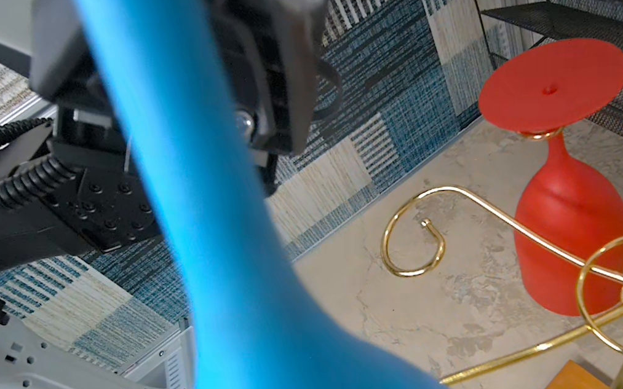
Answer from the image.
<question>Pick the nearer of point (360, 177) and point (483, 266).</question>
<answer>Point (483, 266)</answer>
<question>how far away is point (377, 152) from the camera in this shot
In centimeters, please. No need to be exact. Spell it out.</question>
<answer>Eighty centimetres</answer>
<question>Work out how far point (369, 291) is from the camera's viewpoint. In centimeters, please. No need to be exact. Spell it out.</question>
<answer>Sixty-three centimetres</answer>
<question>the depth at point (136, 322)? In centimeters, please. No need to be exact. Spell it out.</question>
<answer>Eighty centimetres</answer>
<question>Find the depth of point (471, 336). In centimeters, please. No need to be exact. Spell it out.</question>
<answer>Fifty centimetres</answer>
<question>how far is point (369, 291) from point (471, 336) in real life
In centimeters, please. No need to be exact. Spell it out.</question>
<answer>Eighteen centimetres</answer>
<question>how far point (59, 298) from point (377, 152)
In centimeters, please. No need to be exact. Spell it out.</question>
<answer>Fifty-nine centimetres</answer>
<question>How far is point (59, 298) from me, looking through this camera? In centimeters, please. No need to be exact. Spell it out.</question>
<answer>Seventy-three centimetres</answer>
